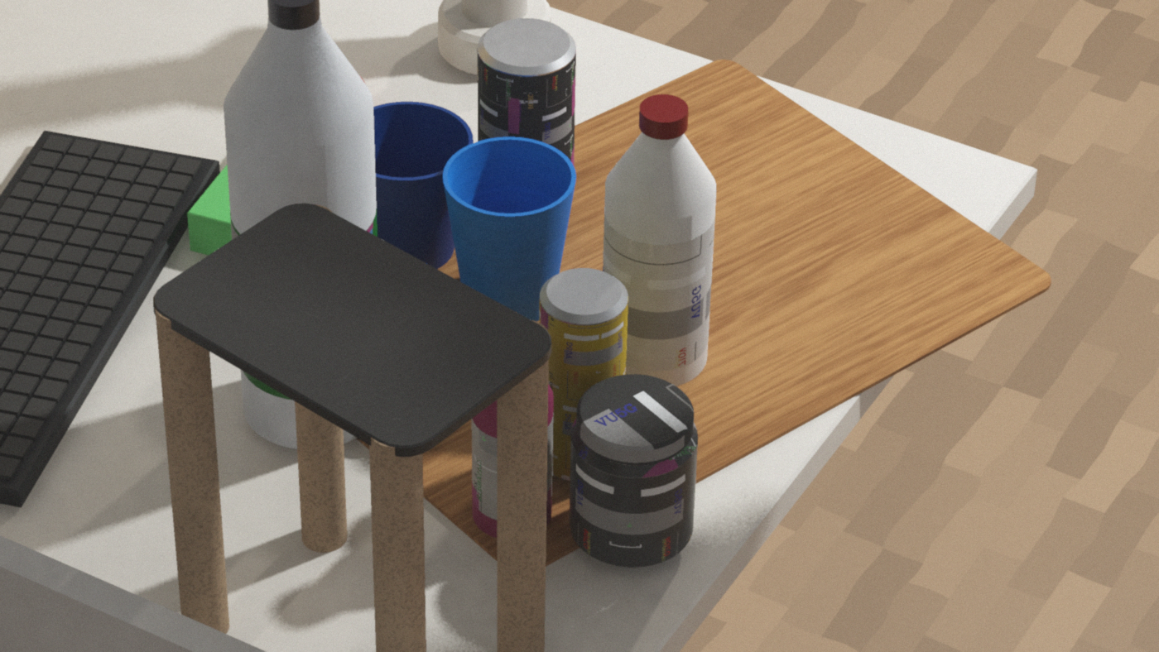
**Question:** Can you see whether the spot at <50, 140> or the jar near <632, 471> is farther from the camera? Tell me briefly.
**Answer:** The spot at <50, 140>, I'd say.

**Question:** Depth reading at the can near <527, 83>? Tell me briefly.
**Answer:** I'd estimate 2.12 meters.

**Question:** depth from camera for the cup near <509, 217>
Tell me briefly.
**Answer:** Estimated at 2.02 meters.

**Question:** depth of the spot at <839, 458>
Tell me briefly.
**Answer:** Depth: 3.11 meters.

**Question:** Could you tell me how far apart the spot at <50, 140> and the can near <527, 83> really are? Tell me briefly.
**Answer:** roughly 0.35 meters

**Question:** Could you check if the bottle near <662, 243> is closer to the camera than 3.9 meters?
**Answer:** yes

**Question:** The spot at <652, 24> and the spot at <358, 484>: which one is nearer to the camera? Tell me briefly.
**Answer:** The spot at <358, 484> is closest.

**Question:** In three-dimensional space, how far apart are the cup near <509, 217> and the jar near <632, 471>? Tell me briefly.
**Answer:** Just about 0.23 meters.

